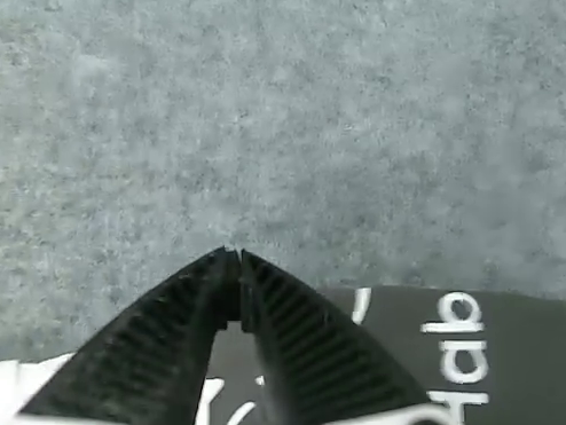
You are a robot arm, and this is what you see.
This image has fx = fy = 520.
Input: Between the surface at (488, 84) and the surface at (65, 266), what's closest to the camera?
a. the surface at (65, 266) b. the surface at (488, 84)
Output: a
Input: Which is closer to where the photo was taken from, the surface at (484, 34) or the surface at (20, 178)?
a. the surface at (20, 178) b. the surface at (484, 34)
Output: a
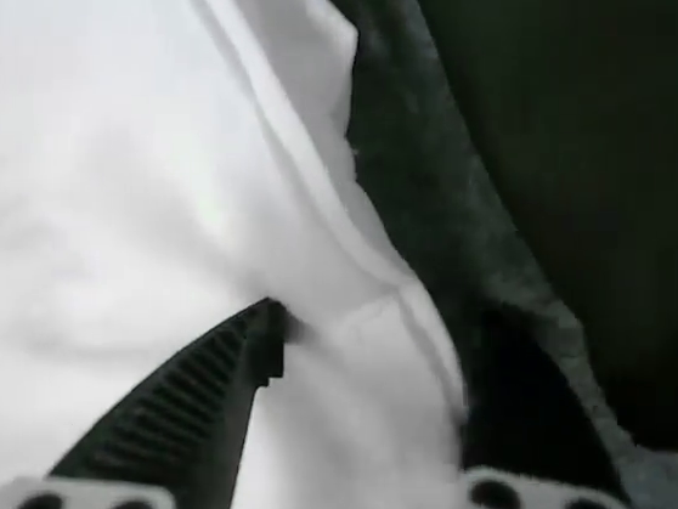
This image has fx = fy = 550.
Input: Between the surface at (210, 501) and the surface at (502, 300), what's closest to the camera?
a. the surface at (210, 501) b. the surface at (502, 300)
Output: a
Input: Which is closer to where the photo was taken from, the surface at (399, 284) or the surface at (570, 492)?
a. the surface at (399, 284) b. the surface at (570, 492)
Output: b
